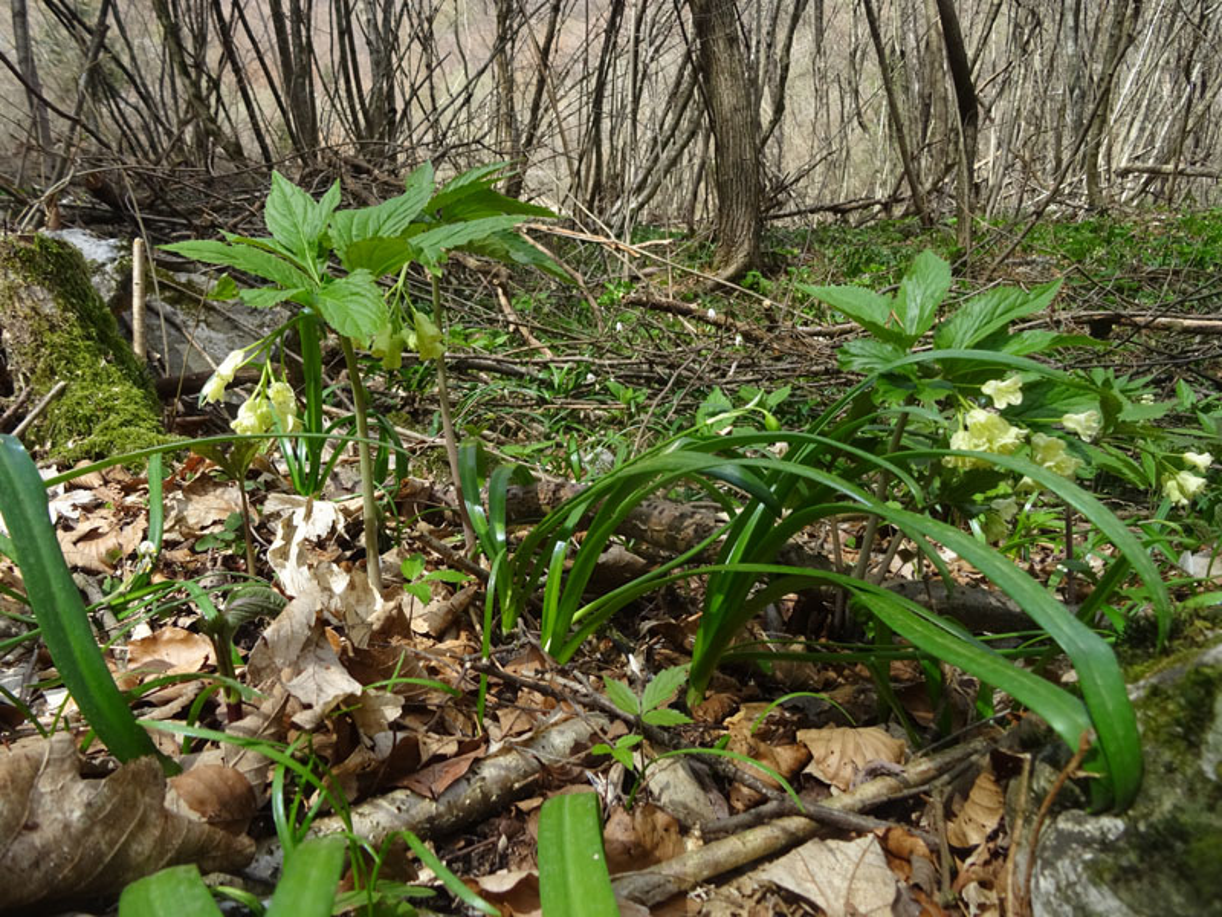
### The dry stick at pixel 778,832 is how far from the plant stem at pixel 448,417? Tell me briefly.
Somewhere around 0.321 m.

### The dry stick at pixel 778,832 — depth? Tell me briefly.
Somewhere near 0.398 m.

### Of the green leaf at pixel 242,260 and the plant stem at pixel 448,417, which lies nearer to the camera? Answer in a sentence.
The closer one is the green leaf.

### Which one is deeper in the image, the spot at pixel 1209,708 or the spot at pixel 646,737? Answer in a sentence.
That's the spot at pixel 646,737.

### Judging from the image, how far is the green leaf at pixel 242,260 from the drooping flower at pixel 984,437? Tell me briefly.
~0.372 m

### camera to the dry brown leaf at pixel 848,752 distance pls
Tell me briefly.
Roughly 0.460 m.

